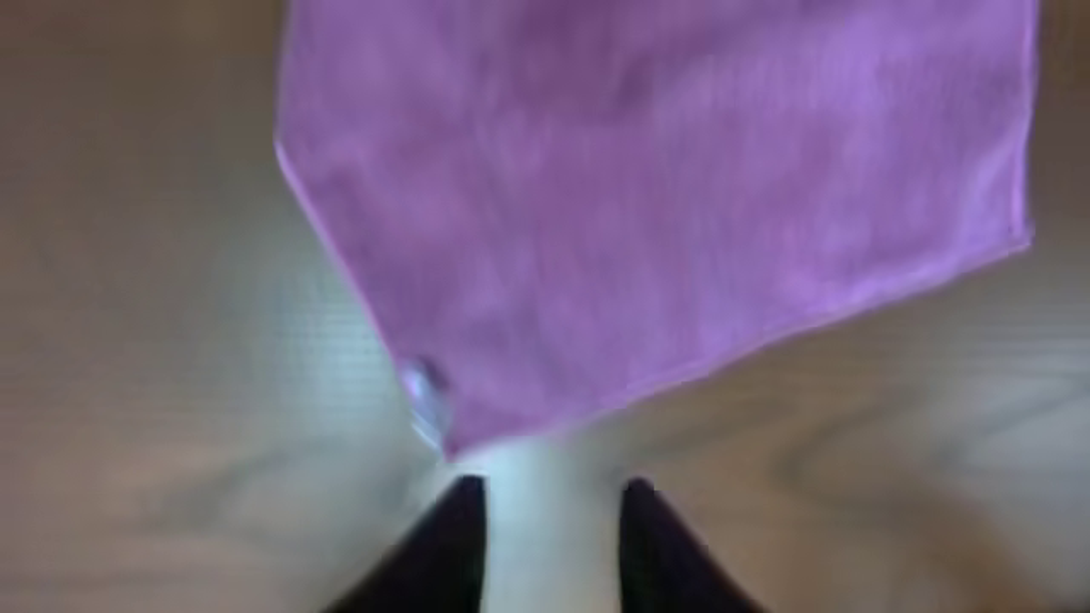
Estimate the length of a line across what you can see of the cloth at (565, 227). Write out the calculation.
Actual span ~ 32.5 cm
Opposite edges: (317, 227), (1027, 227)
Apparent span = 1027 - 317 = 710 px
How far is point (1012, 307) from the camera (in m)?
0.279
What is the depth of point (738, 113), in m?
0.227
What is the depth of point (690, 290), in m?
0.251
